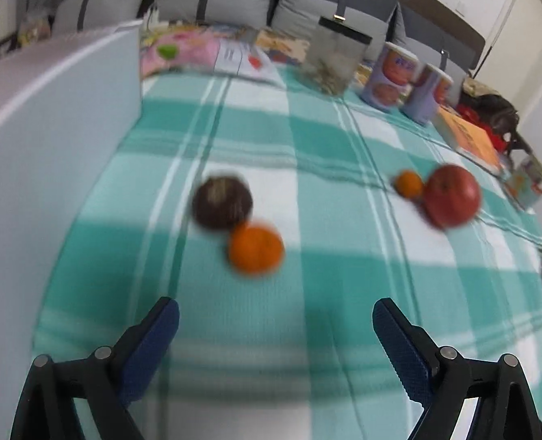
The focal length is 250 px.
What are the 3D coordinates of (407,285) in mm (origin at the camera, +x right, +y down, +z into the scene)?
(108, 51, 172)

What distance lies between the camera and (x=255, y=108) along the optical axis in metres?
0.271

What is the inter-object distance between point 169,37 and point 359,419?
475mm

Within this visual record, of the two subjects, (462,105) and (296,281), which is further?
(462,105)

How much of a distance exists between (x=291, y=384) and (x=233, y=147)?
0.632ft

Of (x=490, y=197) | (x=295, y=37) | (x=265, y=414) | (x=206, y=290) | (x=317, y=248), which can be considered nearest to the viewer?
(x=265, y=414)

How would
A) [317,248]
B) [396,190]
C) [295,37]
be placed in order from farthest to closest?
[295,37] → [396,190] → [317,248]

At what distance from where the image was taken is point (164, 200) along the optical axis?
17.0 centimetres

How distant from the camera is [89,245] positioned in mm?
135

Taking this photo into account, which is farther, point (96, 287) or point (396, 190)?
point (396, 190)

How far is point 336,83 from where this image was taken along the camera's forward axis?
0.353 metres

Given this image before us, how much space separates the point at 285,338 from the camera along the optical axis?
13.2cm

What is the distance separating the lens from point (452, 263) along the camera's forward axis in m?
0.200

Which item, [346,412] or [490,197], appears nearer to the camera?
[346,412]

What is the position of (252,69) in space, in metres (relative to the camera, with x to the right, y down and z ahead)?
(-0.027, -0.212, 0.306)

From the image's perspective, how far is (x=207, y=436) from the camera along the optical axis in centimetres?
8.9

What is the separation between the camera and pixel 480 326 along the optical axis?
0.533 feet

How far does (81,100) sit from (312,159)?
20.3cm

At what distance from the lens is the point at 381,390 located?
0.392 feet

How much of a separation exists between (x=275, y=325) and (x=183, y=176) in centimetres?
13.0

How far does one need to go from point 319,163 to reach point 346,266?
107 mm

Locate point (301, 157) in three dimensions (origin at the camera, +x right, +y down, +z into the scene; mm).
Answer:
(28, -59, 231)

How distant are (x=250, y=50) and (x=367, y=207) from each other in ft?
1.007
